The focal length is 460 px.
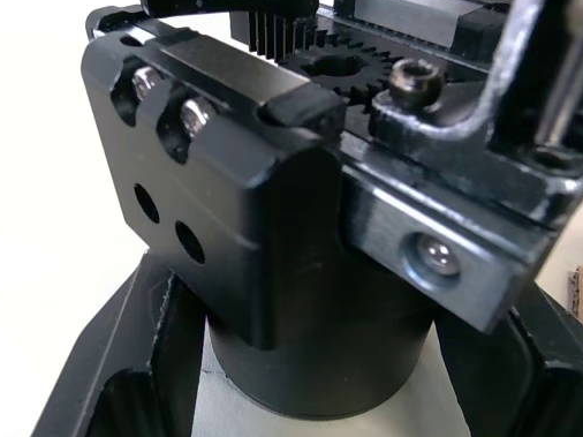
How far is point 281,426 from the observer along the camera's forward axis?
0.091 m

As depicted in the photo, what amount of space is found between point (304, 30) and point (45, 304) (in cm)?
8.4

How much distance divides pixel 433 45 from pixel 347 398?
0.063 m

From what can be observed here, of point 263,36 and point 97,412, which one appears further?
point 263,36

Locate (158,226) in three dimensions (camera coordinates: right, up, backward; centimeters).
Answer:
(-1.9, -0.1, -6.4)

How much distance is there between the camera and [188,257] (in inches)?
2.45

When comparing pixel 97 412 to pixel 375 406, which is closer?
pixel 97 412

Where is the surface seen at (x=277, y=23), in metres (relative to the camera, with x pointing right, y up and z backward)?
(-0.003, 0.034, -0.077)

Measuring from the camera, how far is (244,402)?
0.092m

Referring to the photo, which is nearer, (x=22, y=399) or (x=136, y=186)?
(x=136, y=186)

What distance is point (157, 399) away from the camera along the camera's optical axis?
6.1 cm

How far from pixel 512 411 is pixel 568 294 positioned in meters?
0.058

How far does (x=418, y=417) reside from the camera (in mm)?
92

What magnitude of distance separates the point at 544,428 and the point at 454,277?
0.098 feet

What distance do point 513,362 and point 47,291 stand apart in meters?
0.099

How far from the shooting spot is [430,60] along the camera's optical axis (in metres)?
0.070

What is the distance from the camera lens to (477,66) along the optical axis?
69 mm

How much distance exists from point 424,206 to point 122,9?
50mm

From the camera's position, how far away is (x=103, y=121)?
6.4 cm

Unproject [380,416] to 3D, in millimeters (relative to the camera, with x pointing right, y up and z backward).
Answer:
(18, -39, -92)

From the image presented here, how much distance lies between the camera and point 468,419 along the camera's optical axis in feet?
0.255
